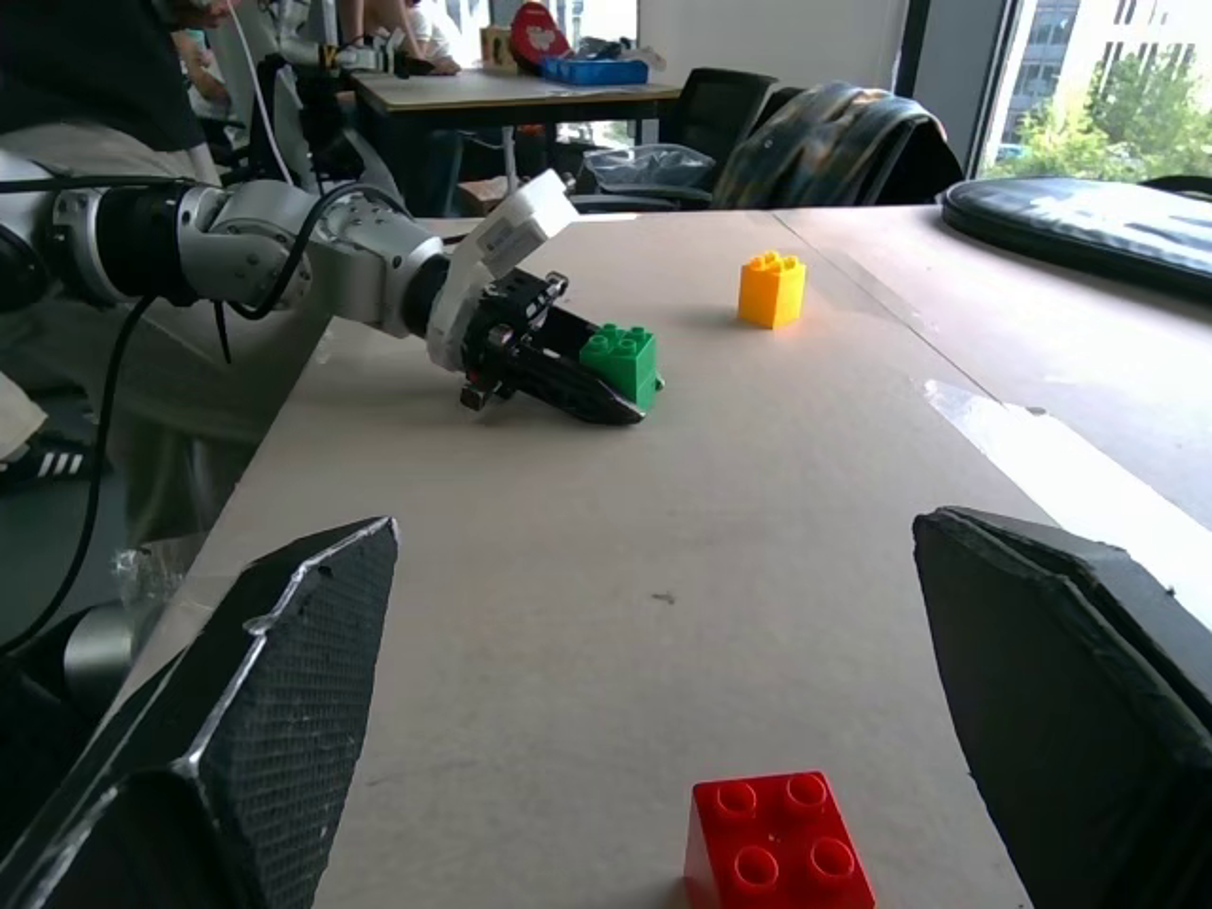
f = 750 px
Input: If the red studded plastic brick seen at (767, 847) gets picked up only if it is not closer to the camera than the yellow cube seen at (771, 279), does the red studded plastic brick seen at (767, 847) get picked up?
Output: no
Input: A rope from the camera is just long enough to reach the red studded plastic brick seen at (767, 847). Would it reach the yellow cube seen at (771, 279) too?
Output: no
